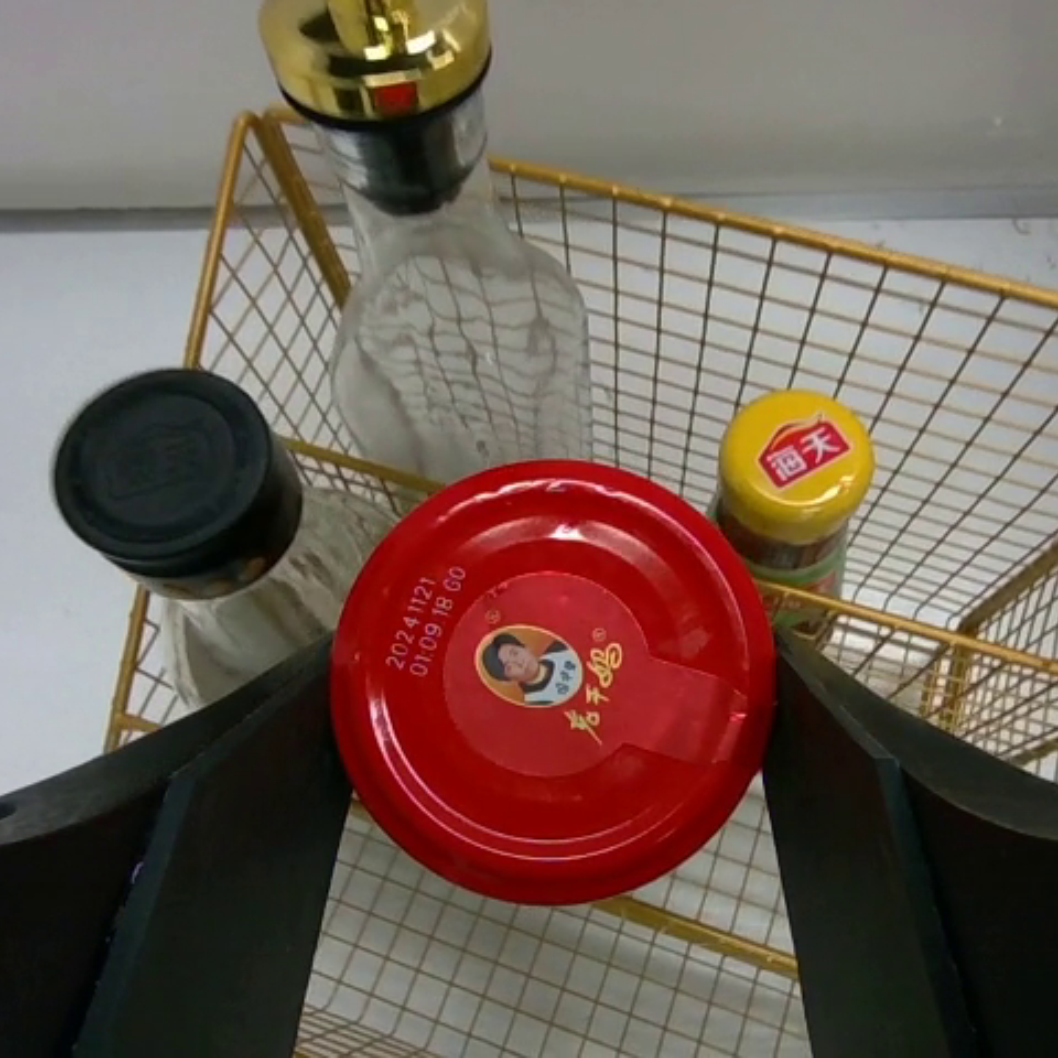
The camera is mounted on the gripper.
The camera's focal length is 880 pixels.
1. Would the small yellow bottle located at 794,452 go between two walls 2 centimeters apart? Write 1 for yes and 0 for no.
0
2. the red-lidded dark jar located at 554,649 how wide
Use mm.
Somewhere near 64 millimeters.
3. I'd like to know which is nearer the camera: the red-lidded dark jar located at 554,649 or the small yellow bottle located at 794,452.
The red-lidded dark jar is in front.
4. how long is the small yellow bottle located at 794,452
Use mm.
I make the small yellow bottle located at 794,452 about 45 millimeters.
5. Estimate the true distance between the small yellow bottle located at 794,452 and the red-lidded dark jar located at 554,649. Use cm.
Close to 8.4 centimeters.
